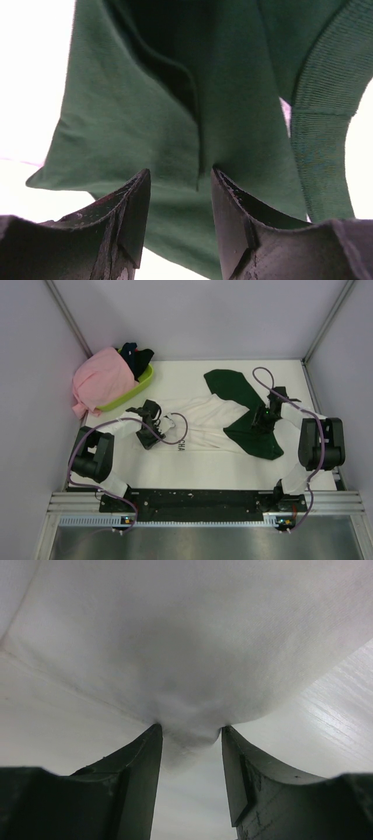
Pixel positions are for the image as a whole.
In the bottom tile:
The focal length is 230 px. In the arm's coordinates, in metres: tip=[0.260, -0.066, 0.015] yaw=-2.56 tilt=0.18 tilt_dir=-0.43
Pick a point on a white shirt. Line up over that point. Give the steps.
White shirt: at (192, 647)
Where the gripper would land: (191, 725)
Error right in the image ≈ 0.001 m
Error up in the image ≈ 0.058 m
Image right, in the arm's axes = (cos(yaw), sin(yaw)) = (cos(-2.56), sin(-2.56)) = (-0.836, -0.549)
Image up, in the arm's axes = (-sin(yaw), cos(yaw)) = (0.549, -0.836)
Move = error right × image right + error up × image up = 0.001 × (-0.836, -0.549) + 0.058 × (0.549, -0.836) = (0.031, -0.049) m
New position = tip + move = (0.260, -0.066) + (0.031, -0.049) = (0.291, -0.115) m
Length of the move = √(0.031² + (-0.049)²) = 0.058 m
Already lined up (within 0.02 m)? 0.058 ≥ 0.02, so no
